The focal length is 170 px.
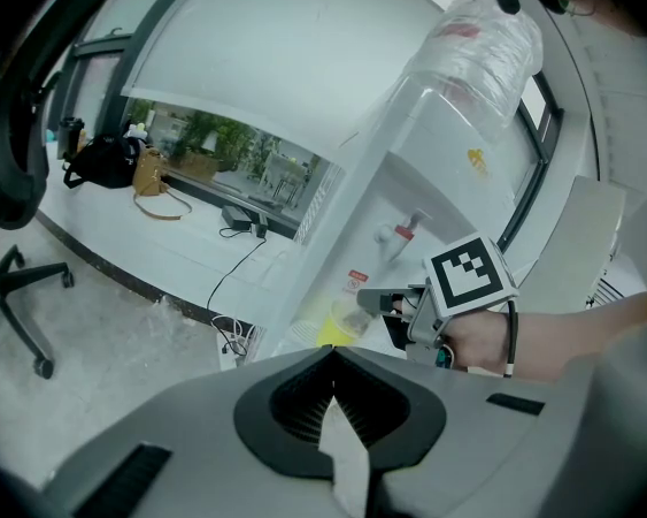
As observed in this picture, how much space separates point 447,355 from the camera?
0.144 m

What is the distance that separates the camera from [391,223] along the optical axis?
0.792 feet

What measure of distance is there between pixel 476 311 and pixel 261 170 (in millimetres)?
953

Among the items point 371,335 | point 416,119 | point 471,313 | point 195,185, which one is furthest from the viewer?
point 195,185

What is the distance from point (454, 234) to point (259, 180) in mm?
873

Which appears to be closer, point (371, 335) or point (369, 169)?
point (369, 169)

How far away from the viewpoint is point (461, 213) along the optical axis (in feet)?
0.669

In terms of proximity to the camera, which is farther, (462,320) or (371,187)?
(371,187)

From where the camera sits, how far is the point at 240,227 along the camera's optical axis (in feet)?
1.974

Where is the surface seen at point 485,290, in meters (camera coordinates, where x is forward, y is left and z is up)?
(0.110, -0.135, -0.025)

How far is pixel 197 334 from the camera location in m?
0.562

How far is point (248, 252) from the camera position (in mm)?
537

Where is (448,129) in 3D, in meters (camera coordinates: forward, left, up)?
(0.153, -0.148, 0.158)

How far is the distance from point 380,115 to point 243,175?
84.3 centimetres

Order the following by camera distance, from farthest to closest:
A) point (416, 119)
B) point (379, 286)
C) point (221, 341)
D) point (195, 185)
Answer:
point (195, 185) → point (221, 341) → point (379, 286) → point (416, 119)

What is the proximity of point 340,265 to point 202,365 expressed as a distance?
24.32 inches

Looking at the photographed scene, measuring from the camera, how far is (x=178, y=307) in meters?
0.566

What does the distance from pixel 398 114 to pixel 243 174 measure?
2.807 feet

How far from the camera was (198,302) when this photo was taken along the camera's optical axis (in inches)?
22.51

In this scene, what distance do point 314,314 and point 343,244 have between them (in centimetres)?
13.3

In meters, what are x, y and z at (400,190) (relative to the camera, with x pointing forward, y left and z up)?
(0.216, -0.104, 0.094)

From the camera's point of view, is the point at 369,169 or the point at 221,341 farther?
the point at 221,341

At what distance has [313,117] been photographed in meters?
0.634
